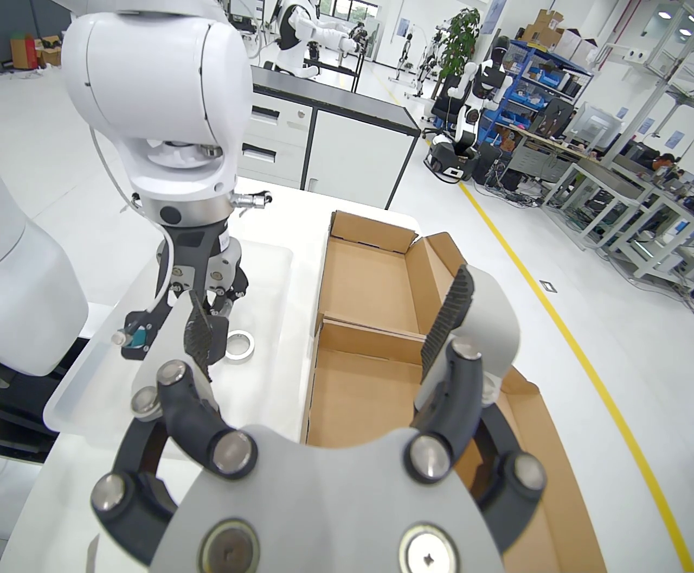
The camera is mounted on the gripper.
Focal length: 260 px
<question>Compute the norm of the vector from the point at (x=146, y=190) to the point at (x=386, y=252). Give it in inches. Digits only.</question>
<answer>22</answer>
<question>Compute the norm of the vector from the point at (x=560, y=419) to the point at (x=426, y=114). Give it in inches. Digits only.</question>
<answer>185</answer>
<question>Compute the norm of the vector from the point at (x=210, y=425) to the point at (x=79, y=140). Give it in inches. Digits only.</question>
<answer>134</answer>
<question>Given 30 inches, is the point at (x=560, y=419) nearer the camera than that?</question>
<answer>no</answer>
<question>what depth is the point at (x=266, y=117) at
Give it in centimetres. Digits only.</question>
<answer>93</answer>
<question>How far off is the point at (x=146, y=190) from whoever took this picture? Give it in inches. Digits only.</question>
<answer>7</answer>
